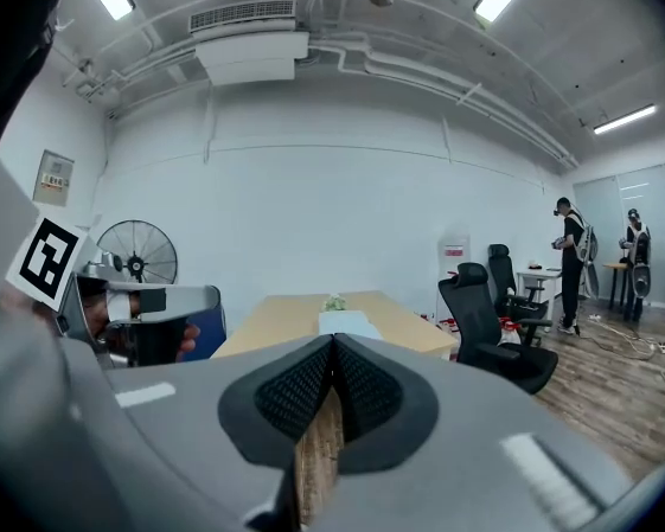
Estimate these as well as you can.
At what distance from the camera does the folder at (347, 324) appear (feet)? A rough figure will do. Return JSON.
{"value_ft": 3}

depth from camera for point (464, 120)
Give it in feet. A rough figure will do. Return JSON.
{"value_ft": 5}

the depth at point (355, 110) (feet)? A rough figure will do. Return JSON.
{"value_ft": 5}

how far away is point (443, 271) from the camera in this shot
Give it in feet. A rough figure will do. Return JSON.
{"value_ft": 5}

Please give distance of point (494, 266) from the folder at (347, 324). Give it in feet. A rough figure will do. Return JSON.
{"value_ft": 6}

